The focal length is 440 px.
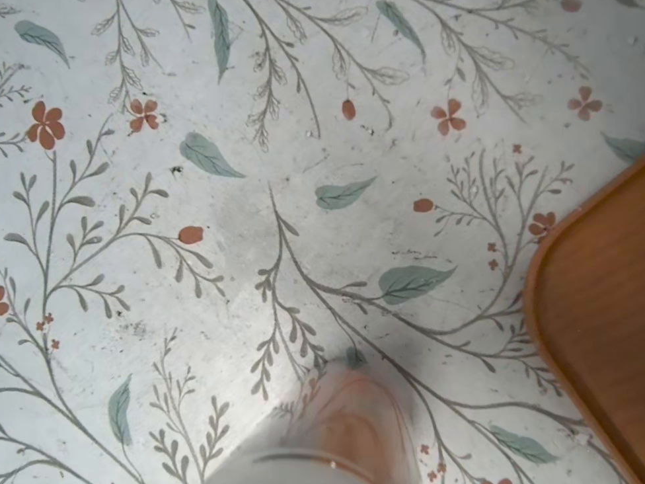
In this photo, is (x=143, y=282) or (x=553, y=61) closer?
(x=553, y=61)

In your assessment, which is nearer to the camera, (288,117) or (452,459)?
(452,459)

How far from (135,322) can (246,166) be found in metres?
0.08

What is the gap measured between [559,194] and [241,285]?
0.14 metres

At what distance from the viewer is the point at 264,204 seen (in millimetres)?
196

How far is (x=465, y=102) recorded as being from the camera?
0.18 meters

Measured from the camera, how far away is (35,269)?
21.0cm

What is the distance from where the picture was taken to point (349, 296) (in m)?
0.19

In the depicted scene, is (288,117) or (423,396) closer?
(423,396)

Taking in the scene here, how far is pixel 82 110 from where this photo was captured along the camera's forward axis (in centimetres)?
21.3

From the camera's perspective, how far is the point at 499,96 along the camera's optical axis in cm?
18.3

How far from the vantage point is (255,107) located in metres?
0.20

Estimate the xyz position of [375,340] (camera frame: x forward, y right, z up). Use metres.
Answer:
(0.182, 0.022, -0.039)

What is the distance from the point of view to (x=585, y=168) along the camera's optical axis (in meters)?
0.17

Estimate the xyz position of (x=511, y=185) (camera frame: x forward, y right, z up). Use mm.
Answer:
(179, 78, 21)

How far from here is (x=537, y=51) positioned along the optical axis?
182 millimetres

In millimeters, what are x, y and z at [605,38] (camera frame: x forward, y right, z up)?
(178, 115, 76)

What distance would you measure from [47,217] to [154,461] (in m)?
0.11

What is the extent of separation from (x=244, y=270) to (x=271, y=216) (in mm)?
25

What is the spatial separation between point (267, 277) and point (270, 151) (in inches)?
2.00

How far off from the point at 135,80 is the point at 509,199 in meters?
0.17
